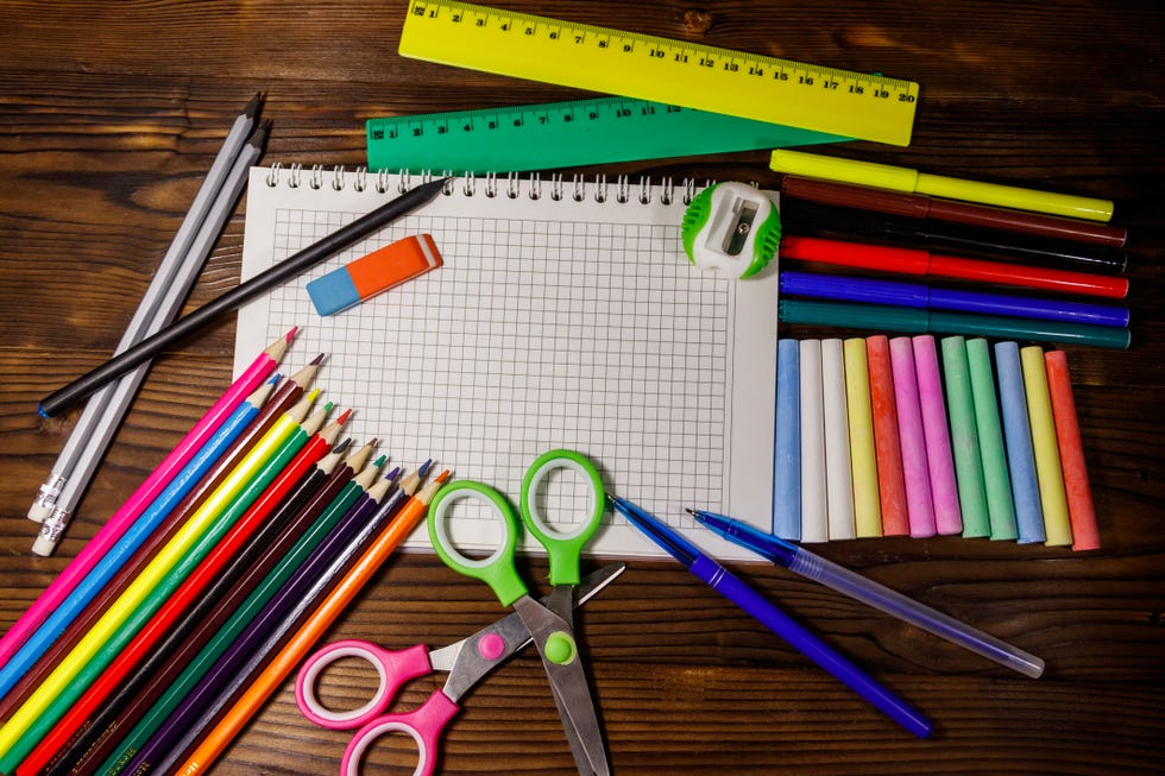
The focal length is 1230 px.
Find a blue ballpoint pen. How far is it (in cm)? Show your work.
Position in the image: (869, 593)
Opposite edges: (688, 510), (1043, 672)
Size in the image = √((1043 − 688)² + (672 − 510)²) = 390 px
True size ≈ 14.8 cm
Depth = focal length × true size ÷ size in the image = 1230 × 14.8 ÷ 390 = 46.7 cm
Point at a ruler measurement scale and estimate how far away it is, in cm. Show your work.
Position in the image: (566, 137)
Opposite edges: (370, 144), (841, 137)
Size in the image = √((841 − 370)² + (144 − 137)²) = 471 px
True size ≈ 19.0 cm
Depth = focal length × true size ÷ size in the image = 1230 × 19.0 ÷ 471 = 49.6 cm
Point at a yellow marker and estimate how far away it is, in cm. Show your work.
Position in the image: (938, 184)
Opposite edges: (772, 158), (1112, 213)
Size in the image = √((1112 − 772)² + (213 − 158)²) = 344 px
True size ≈ 13.9 cm
Depth = focal length × true size ÷ size in the image = 1230 × 13.9 ÷ 344 = 49.7 cm
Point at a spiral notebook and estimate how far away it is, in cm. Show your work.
Position in the image: (535, 344)
Opposite edges: (245, 239), (773, 424)
Size in the image = √((773 − 245)² + (424 − 239)²) = 559 px
True size ≈ 22.0 cm
Depth = focal length × true size ÷ size in the image = 1230 × 22.0 ÷ 559 = 48.4 cm
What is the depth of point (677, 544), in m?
0.463
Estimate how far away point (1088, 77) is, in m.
0.512
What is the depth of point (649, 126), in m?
0.498
